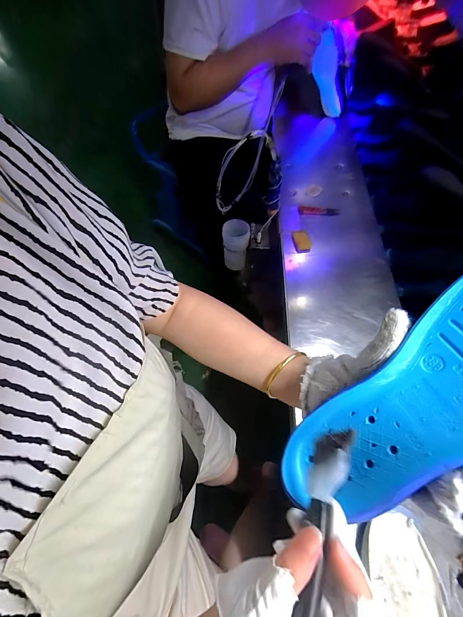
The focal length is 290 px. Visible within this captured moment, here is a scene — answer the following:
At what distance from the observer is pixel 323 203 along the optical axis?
2.492 feet

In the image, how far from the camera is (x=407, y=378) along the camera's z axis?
0.22 m

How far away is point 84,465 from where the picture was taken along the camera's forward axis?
19.7 cm

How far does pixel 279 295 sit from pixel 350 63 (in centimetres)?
64.8

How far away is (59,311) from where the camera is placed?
7.76 inches

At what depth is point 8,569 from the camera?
156mm

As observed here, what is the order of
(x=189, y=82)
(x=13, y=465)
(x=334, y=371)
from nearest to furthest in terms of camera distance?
(x=13, y=465) < (x=334, y=371) < (x=189, y=82)

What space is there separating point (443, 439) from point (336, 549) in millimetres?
101

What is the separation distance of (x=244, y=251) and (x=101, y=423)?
0.62 m

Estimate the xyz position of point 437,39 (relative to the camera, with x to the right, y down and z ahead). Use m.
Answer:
(0.820, -1.070, 1.161)

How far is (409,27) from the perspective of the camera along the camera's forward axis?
1316 millimetres

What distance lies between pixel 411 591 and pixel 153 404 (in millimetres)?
429

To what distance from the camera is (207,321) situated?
33.2cm

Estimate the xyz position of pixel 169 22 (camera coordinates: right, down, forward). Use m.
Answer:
(-0.156, -0.723, 0.739)

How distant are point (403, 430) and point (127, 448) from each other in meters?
0.21

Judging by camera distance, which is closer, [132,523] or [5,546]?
[5,546]

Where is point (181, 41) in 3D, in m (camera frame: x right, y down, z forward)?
(-0.135, -0.717, 0.786)

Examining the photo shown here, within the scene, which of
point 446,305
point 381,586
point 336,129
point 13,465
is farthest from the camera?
point 336,129

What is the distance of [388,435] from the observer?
8.67 inches

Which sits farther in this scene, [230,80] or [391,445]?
[230,80]

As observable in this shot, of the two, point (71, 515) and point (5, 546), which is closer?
point (5, 546)

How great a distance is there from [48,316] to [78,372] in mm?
46

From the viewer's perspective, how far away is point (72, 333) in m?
0.20
